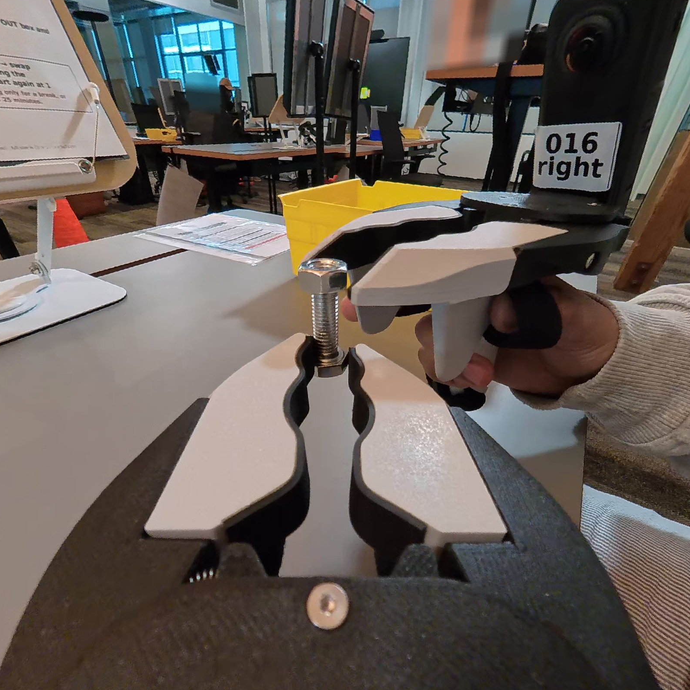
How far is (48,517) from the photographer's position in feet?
0.593

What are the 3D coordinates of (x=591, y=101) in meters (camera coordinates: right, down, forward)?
(0.108, -0.105, 0.165)

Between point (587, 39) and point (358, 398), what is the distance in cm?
17.8

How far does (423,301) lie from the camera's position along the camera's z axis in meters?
0.118

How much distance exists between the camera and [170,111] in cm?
383.5

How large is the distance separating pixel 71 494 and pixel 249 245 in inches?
19.51

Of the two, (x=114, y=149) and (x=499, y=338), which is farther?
(x=114, y=149)

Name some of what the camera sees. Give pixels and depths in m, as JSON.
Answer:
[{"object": "silver bolt", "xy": [325, 321], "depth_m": 0.128}, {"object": "hex nut", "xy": [322, 273], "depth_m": 0.117}, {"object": "document stand", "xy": [8, 87], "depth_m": 0.304}, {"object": "grey table", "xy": [53, 402], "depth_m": 0.259}]

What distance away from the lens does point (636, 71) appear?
0.150 m

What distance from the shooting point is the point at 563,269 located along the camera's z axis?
13.2cm

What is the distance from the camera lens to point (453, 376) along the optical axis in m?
0.153

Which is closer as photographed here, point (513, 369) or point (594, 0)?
point (594, 0)

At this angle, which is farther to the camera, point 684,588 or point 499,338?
point 684,588

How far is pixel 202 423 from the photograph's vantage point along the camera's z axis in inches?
3.35

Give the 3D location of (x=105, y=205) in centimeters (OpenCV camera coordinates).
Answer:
(-282.7, -161.4, 415.4)

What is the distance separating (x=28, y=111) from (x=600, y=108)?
1.410ft

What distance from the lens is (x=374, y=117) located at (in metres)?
4.229

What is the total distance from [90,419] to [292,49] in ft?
3.546
